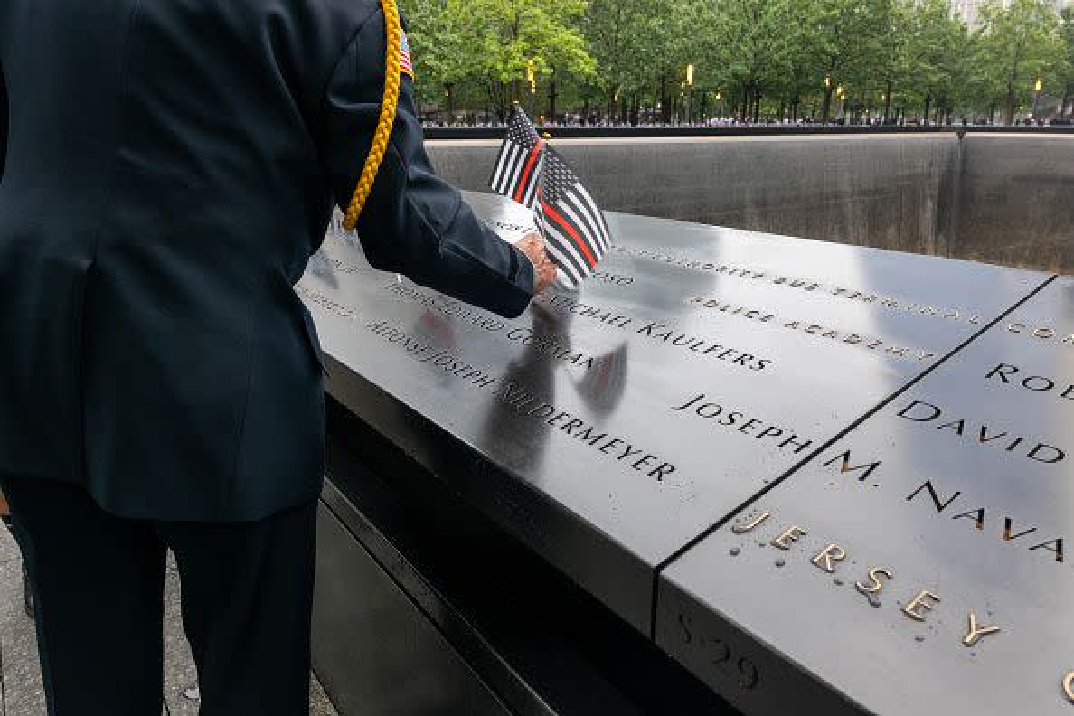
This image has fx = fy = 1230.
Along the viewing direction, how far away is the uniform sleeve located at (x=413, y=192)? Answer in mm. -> 1607
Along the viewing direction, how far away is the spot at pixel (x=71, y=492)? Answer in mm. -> 1624
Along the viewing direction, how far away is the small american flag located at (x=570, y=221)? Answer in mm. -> 2248
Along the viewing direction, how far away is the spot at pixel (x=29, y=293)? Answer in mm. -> 1509
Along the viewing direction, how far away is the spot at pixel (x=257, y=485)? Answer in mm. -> 1558
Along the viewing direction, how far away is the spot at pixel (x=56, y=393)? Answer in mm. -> 1544
